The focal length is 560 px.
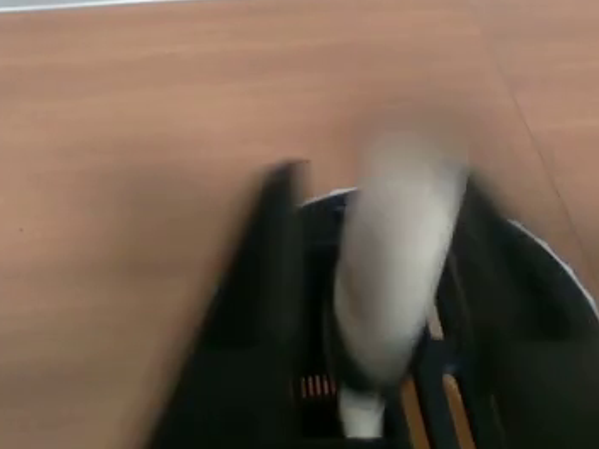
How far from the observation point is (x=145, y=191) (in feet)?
1.423

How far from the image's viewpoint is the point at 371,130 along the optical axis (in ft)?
1.559

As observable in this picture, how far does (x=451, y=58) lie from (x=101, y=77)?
1.091ft

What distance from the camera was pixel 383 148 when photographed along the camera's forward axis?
46.4 cm

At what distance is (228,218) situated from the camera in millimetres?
420

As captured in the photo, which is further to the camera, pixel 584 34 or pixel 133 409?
pixel 584 34

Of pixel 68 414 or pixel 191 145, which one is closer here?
pixel 68 414

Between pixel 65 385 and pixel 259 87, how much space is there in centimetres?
29.1

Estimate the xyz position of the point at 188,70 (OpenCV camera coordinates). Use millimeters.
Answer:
(-103, -144, 512)

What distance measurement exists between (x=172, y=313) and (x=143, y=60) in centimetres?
26.5

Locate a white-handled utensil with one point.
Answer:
(393, 274)

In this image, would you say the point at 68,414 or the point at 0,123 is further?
the point at 0,123

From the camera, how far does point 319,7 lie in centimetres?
57.1

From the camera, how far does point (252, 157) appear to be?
0.455 m

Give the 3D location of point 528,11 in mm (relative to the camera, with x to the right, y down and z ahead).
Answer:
(250, -234, 578)

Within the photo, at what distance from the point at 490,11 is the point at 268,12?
240 mm

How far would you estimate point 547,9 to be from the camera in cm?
58.0

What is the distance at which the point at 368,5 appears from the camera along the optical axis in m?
0.575
